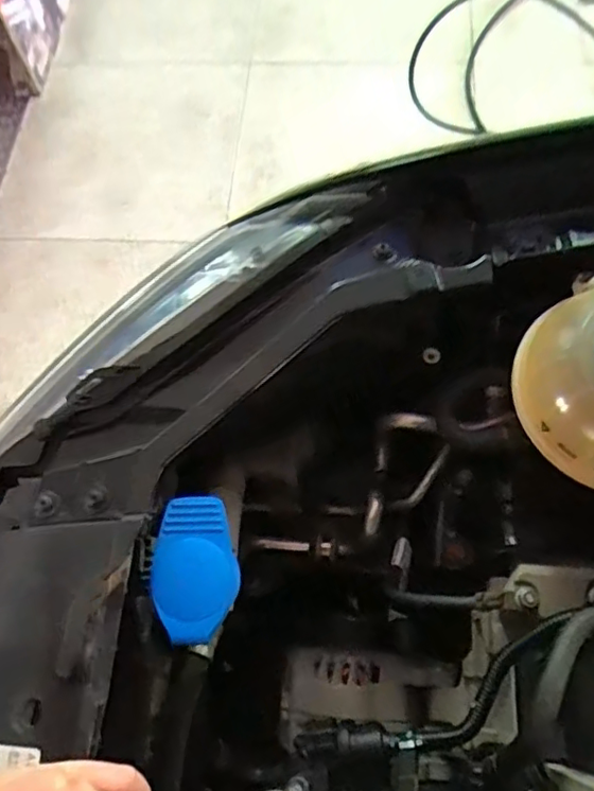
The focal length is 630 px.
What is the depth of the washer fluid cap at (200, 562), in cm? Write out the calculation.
Endpoints: (194, 496), (194, 645)
Physical size ≈ 10.6 cm
Size in the image = 645 - 496 = 149 px
Depth = focal length × physical size / size in the image = 630 × 10.6 / 149 = 44.8 cm
